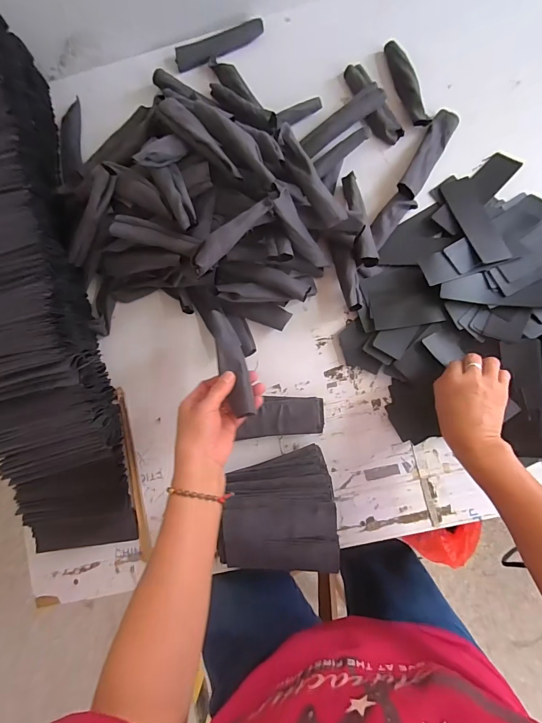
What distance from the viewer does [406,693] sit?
0.267m

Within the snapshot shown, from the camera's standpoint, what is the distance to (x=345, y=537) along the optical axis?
54.5 cm

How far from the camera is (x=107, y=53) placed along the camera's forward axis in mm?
655

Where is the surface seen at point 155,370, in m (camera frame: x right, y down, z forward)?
(-0.187, 0.014, 0.597)

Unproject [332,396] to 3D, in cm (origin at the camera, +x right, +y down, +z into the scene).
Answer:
(9.4, 5.4, 56.4)

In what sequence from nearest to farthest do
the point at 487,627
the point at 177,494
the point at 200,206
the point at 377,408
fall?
the point at 177,494 < the point at 200,206 < the point at 377,408 < the point at 487,627

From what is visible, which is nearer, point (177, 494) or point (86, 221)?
point (177, 494)

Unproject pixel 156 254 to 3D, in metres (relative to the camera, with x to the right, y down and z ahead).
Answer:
(-0.154, -0.143, 0.493)

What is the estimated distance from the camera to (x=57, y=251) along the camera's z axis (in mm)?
513

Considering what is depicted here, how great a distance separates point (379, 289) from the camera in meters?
0.550

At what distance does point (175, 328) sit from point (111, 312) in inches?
4.25

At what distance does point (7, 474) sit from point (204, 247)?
41.6cm

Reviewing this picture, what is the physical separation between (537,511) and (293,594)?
0.384 m

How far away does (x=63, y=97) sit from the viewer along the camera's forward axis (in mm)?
649

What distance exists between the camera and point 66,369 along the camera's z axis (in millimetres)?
479

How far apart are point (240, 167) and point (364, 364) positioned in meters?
0.324

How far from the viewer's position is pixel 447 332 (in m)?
0.537

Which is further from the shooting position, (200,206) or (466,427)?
(200,206)

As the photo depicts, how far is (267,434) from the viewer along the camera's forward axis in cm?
54.7

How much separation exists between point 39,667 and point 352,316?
67.13 inches

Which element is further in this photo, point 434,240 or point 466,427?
point 434,240

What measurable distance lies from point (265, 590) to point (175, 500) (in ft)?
0.918

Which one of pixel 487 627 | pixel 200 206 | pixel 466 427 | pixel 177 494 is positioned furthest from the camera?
pixel 487 627
